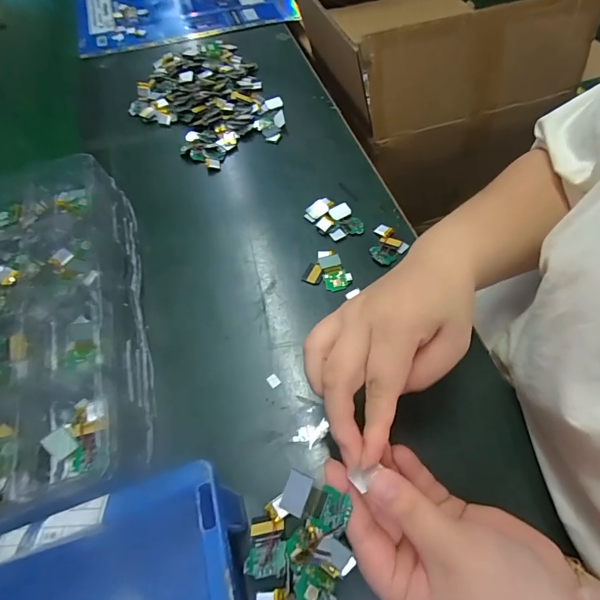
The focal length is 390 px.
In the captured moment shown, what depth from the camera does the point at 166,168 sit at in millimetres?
483

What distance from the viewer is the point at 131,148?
50.0 cm

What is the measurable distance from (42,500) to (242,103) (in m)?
0.482

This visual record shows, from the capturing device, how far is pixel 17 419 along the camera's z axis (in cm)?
28.7

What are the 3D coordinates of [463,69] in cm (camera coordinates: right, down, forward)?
(23.3, -32.7, 51.7)

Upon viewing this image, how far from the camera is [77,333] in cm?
31.2

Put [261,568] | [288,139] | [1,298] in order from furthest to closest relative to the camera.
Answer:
[288,139] → [1,298] → [261,568]

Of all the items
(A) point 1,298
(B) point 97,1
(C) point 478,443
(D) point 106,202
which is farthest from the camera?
(B) point 97,1

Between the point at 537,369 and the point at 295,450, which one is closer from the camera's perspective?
the point at 537,369

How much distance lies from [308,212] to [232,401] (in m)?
0.210

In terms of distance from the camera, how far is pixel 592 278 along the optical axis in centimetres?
21.1

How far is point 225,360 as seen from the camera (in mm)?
348

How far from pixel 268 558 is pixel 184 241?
0.956 ft

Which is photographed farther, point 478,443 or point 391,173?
point 391,173

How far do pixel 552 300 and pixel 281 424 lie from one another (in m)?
0.213

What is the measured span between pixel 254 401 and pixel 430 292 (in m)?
0.167

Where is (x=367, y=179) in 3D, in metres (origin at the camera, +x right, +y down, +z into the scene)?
(0.081, -0.142, 0.446)

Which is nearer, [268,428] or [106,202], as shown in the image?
[268,428]

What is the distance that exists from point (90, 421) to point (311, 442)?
0.501 ft

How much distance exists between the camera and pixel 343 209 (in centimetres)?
42.0

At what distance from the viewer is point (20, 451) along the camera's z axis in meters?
0.277

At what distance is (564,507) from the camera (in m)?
0.251

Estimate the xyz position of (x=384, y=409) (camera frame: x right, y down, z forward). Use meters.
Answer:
(0.047, 0.059, 0.218)
